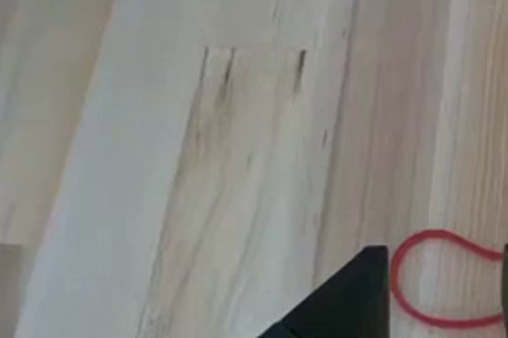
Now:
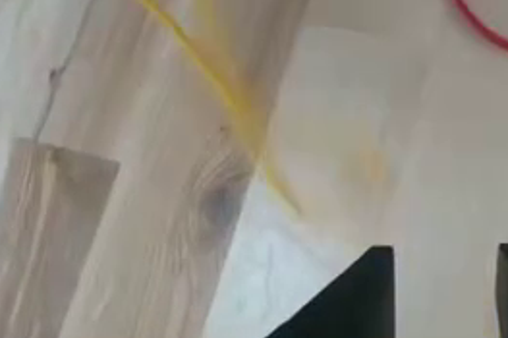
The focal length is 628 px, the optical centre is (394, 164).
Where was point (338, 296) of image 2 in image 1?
on the gripper
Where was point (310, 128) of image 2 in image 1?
out of view
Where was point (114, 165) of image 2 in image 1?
out of view
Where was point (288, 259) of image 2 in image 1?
out of view
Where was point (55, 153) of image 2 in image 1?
out of view
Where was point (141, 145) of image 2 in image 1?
out of view
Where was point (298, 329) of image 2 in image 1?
on the gripper
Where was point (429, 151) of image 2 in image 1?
out of view
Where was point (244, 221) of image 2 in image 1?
out of view
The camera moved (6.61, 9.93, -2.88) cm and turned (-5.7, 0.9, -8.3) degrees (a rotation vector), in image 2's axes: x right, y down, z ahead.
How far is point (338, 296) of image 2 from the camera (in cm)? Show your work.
Match in image 1: it moves with the camera, so can't triangulate
Depth: about 8.4 cm
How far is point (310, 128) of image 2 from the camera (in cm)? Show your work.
Match in image 1: out of view, so can't triangulate
Depth: about 19.5 cm
